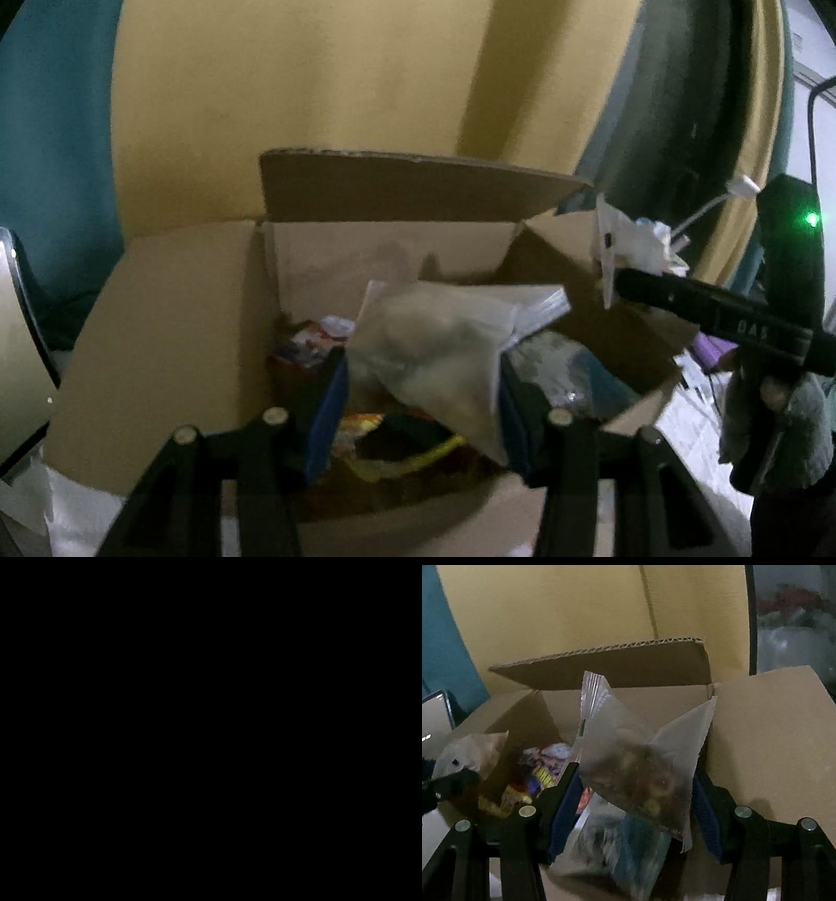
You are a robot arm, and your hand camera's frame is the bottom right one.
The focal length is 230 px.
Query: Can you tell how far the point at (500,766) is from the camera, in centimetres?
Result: 29.4 centimetres.
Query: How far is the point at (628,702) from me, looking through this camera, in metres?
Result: 0.310 metres.
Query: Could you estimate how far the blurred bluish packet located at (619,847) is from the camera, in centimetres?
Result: 15.4 centimetres.
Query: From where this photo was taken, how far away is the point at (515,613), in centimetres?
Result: 25.7 centimetres.
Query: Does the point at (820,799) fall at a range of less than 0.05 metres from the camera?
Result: No.
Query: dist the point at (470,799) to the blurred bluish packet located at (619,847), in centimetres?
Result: 18.7 centimetres.
